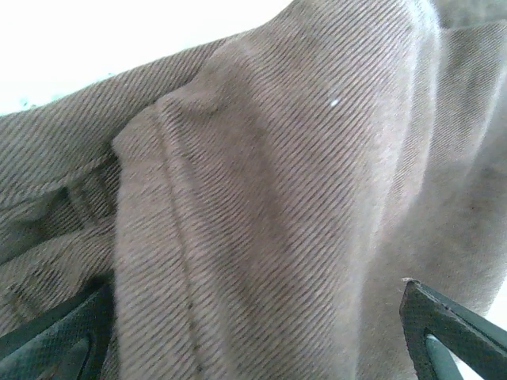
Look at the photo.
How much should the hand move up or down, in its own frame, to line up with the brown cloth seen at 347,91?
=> Up: 6.1 cm
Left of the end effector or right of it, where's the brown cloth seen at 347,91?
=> Right
